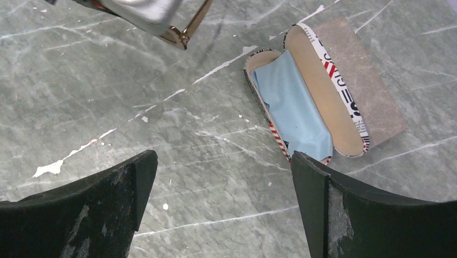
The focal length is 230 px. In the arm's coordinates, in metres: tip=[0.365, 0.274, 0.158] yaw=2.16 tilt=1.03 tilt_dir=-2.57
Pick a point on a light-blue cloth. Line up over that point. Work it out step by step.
Light-blue cloth: at (278, 80)
Spot straight below the gripper: (226, 161)
Gap right in the image ≈ 0.064 m
Gap up in the image ≈ 0.099 m
Image right, in the arm's axes = (cos(yaw), sin(yaw)) = (cos(2.16), sin(2.16)) = (-0.556, 0.831)
Image up, in the arm's axes = (-sin(yaw), cos(yaw)) = (-0.831, -0.556)
Move = gap right × image right + gap up × image up = 0.064 × (-0.556, 0.831) + 0.099 × (-0.831, -0.556) = (-0.118, -0.002) m
Target = tip + move = (0.365, 0.274) + (-0.118, -0.002) = (0.247, 0.272) m
Distance to move = √((-0.118)² + (-0.002)²) = 0.118 m
Lined up already (within 0.02 m)? 0.118 ≥ 0.02, so no
